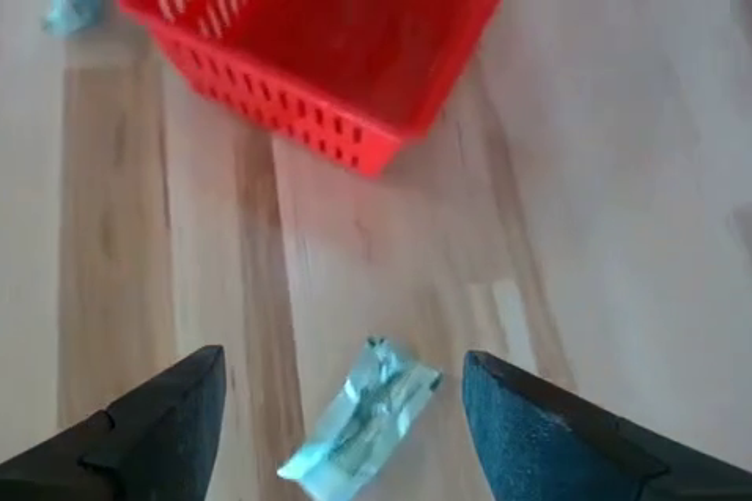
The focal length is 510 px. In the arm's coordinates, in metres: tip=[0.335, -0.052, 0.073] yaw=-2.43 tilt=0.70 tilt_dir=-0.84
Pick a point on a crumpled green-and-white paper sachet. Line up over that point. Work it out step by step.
Crumpled green-and-white paper sachet: at (361, 424)
Spot straight below the gripper: (340, 414)
Gap right in the image ≈ 0.007 m
Gap up in the image ≈ -0.004 m
Image right, in the arm's axes = (cos(yaw), sin(yaw)) = (cos(-2.43), sin(-2.43)) = (-0.757, -0.653)
Image up, in the arm's axes = (-sin(yaw), cos(yaw)) = (0.653, -0.757)
Move = gap right × image right + gap up × image up = 0.007 × (-0.757, -0.653) + (-0.004) × (0.653, -0.757) = (-0.008, -0.002) m
Goal = tip + move = (0.335, -0.052) + (-0.008, -0.002) = (0.327, -0.054) m
Distance to move = √((-0.008)² + (-0.002)²) = 0.008 m
Already lined up (within 0.02 m)? 0.008 < 0.02, so yes
